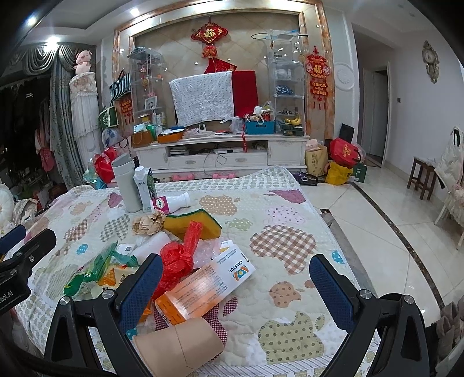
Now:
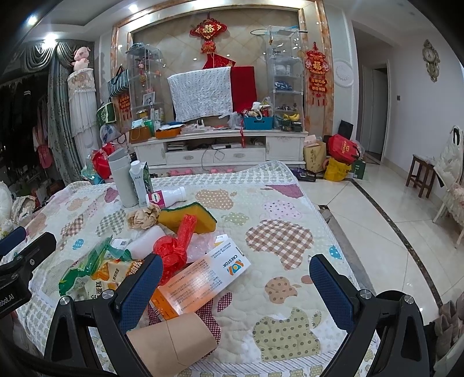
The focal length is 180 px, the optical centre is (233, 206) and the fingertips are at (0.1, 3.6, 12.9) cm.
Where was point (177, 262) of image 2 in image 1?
[184, 268]
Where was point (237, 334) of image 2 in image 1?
[243, 337]
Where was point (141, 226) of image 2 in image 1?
[147, 232]
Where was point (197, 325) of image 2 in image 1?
[204, 329]
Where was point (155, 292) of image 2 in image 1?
[162, 295]
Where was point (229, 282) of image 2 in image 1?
[235, 287]
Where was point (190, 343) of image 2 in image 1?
[197, 347]
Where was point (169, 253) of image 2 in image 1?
[176, 259]
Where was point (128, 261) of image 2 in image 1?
[135, 267]
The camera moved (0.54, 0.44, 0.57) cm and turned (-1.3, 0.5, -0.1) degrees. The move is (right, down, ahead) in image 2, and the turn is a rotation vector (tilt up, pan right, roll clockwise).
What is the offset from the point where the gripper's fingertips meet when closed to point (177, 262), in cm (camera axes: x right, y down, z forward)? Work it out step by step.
Same point in image 1: (184, 268)
Lens distortion: small
Without the rotation = (184, 268) rotated by (1.3, -0.5, 0.1) degrees = (183, 264)
Parallax in x = 183 - 177 = 6 px, too small to triangulate
Depth by eye: about 22.1 cm
Right of the camera: about -7.4 cm
Down from the camera: about 7.4 cm
From the fingertips = (right, down, depth) - fingertips = (-7.4, 7.4, 22.1) - (0.1, 3.6, 12.9) = (-7.5, 3.8, 9.2) cm
Would the fingertips close on that exact spot? no
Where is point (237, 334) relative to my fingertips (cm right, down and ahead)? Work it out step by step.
Same point in image 1: (243, 337)
Lens distortion: too large to triangulate
Depth by eye: about 18.7 cm
Right of the camera: about 0.5 cm
Down from the camera: about 16.4 cm
From the fingertips = (right, down, depth) - fingertips = (0.5, 16.4, 18.7) - (0.1, 3.6, 12.9) = (0.4, 12.8, 5.8) cm
Would the fingertips close on that exact spot? no
